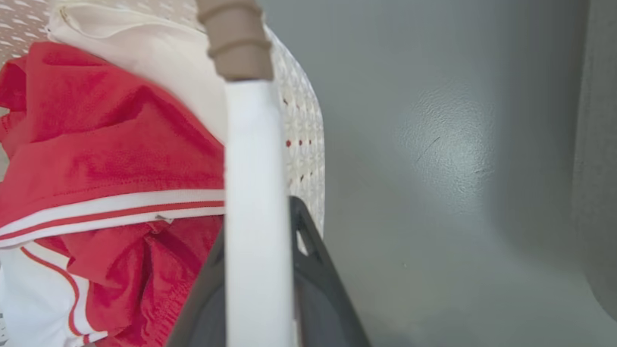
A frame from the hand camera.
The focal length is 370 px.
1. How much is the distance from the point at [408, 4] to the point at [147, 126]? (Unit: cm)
15.1 cm
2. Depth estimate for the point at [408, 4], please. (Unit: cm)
20.7 cm
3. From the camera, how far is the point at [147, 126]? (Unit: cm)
16.1 cm
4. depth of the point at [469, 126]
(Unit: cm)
20.9 cm
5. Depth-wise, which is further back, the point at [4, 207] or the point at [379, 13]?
The point at [379, 13]
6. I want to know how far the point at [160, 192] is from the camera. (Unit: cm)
16.0 cm
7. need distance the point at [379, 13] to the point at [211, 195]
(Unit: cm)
13.6 cm
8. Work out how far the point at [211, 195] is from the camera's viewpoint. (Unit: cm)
16.7 cm
